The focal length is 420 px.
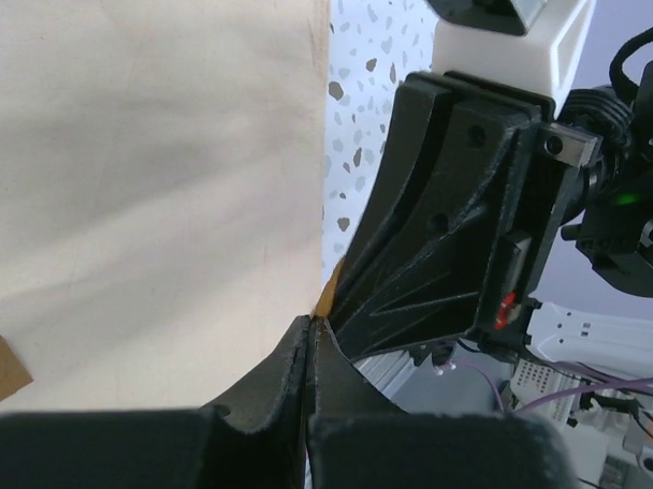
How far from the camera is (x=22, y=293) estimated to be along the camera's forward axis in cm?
22.4

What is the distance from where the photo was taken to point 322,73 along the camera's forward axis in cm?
36.3

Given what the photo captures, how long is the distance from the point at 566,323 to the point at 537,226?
0.403 m

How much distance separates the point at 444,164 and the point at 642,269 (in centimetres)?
15.0

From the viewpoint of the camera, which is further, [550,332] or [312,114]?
[550,332]

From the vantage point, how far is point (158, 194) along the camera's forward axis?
27.2 centimetres

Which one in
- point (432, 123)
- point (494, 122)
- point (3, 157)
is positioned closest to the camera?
point (494, 122)

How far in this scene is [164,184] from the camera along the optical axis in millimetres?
274

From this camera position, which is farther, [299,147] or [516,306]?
[299,147]

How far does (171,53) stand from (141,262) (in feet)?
0.436

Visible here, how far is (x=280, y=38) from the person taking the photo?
32.4 cm

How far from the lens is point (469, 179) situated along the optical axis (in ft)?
0.464

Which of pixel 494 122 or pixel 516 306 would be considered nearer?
pixel 494 122

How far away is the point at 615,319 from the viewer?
1.493ft

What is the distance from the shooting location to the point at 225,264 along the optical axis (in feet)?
1.048

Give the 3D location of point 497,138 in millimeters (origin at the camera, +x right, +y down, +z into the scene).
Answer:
(55, -34, 133)

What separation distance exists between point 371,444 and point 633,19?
0.766 m

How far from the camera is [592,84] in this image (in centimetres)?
63.4

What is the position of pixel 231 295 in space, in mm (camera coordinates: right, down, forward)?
(-74, 40, 329)

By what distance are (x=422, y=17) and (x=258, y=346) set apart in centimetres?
40.4

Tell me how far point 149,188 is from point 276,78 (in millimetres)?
133

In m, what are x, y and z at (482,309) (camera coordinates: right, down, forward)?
(0.068, 0.028, 0.179)

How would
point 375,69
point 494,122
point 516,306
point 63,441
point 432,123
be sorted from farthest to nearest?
1. point 375,69
2. point 516,306
3. point 432,123
4. point 494,122
5. point 63,441
